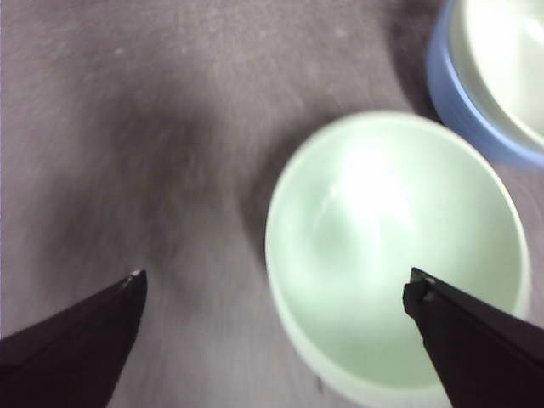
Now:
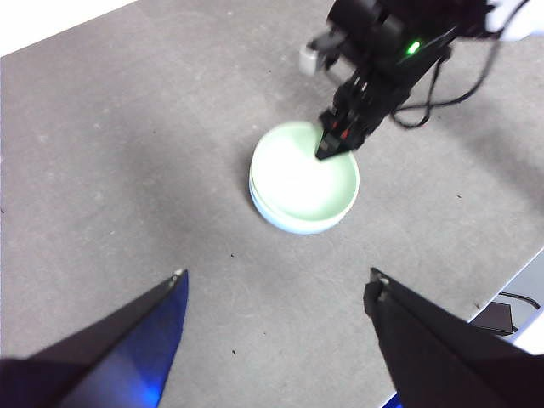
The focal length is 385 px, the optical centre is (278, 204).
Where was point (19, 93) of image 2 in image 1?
out of view
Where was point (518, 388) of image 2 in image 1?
on the gripper
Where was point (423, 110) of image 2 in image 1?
out of view
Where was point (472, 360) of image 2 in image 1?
on the gripper
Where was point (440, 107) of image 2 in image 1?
out of view
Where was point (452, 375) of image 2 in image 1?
on the gripper
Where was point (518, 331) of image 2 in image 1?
out of view
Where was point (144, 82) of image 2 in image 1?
out of view
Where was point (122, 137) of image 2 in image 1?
out of view
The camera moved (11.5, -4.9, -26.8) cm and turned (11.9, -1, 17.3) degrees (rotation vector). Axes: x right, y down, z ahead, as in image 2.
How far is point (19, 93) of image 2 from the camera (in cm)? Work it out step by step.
In image 1: out of view, so can't triangulate
Depth by eye ≈ 63.4 cm
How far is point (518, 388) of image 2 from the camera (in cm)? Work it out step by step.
In image 1: it moves with the camera, so can't triangulate
Depth by eye ≈ 6.2 cm
